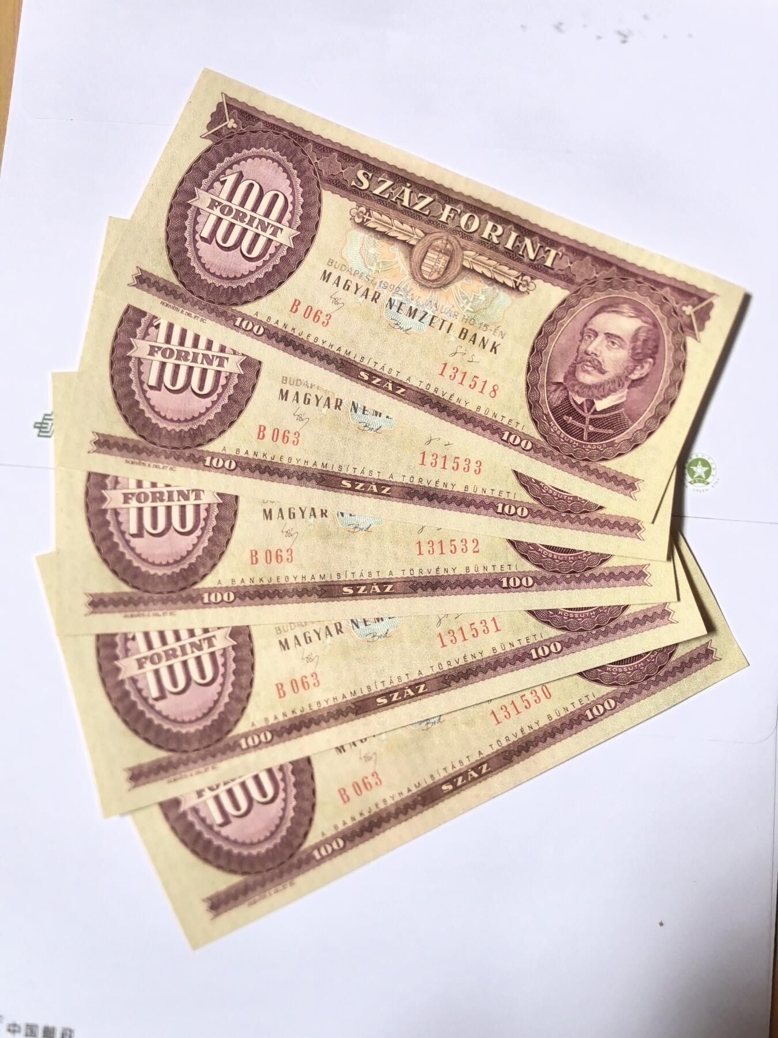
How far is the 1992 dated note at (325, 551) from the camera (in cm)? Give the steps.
Edge pixels: (54, 563), (670, 563)
True span: about 17.5 cm
Span in the image = 670 - 54 = 616 px
Focal length: about 810 px
Depth = focal length * true span / span in the image = 810 * 17.5 / 616 = 23.0 cm
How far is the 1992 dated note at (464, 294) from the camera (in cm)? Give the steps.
Edge pixels: (150, 173), (698, 411)
True span: about 17.5 cm
Span in the image = sqrt((698 - 150)^2 + (411 - 173)^2) = 597 px
Depth = focal length * true span / span in the image = 810 * 17.5 / 597 = 23.7 cm
